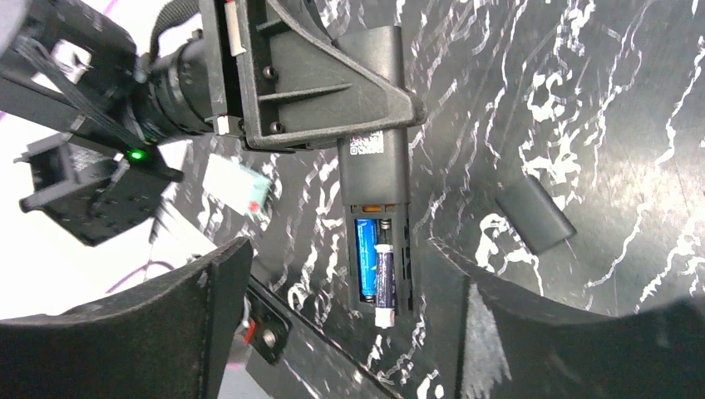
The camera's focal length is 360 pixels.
Operator: how wide the dark grey battery cover is? Roughly is fine.
Robot: 0.04 m
Operator: What's the range from the camera to the black remote control? Roughly is fine.
Robot: 0.19 m
Operator: Tell me how far into the scene the darker battery seen at (385, 278) sits, measured from the camera. Roughly is fine.
Robot: 0.19 m
Operator: how far away is the black remote control seen at (374, 153) from the darker battery seen at (385, 278)
Roughly is fine.
Robot: 0.07 m
Operator: So how far is the dark grey battery cover seen at (535, 214) from the blue battery seen at (365, 257)? Roughly is fine.
Robot: 0.19 m
